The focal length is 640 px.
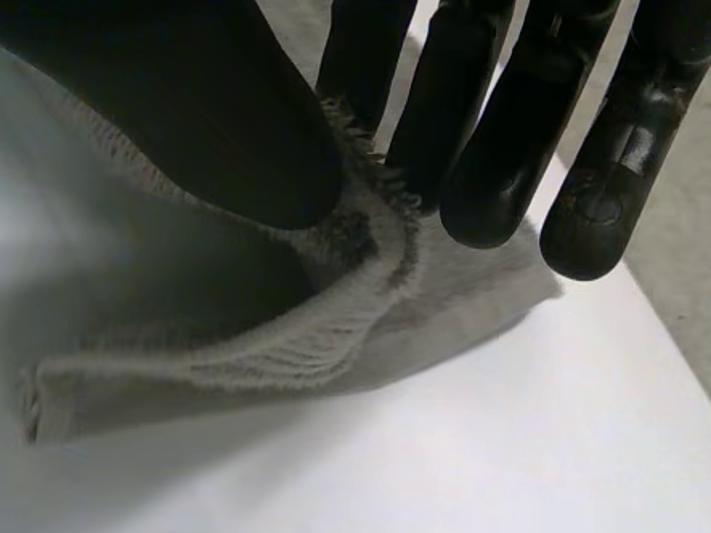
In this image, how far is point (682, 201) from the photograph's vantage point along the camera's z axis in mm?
581

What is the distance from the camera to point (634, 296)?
0.587 meters

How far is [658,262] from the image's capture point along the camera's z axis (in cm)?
60.2

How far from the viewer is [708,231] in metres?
0.573

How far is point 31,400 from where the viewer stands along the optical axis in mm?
161

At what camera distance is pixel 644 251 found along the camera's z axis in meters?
0.608
